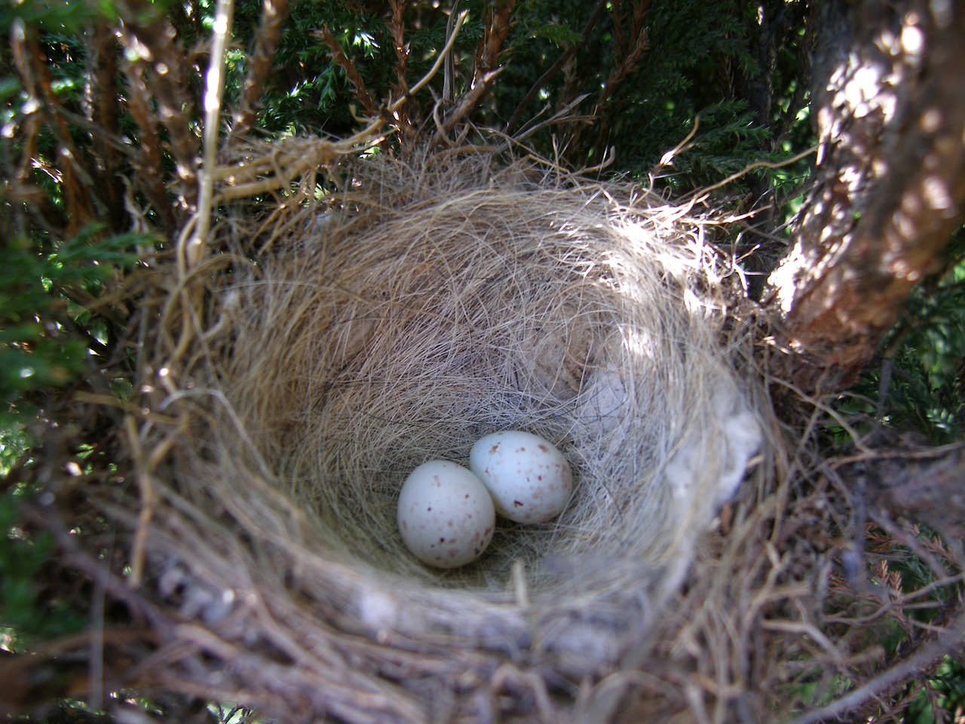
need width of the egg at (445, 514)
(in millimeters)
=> 13 millimetres.
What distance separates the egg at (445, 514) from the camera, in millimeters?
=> 93 millimetres.
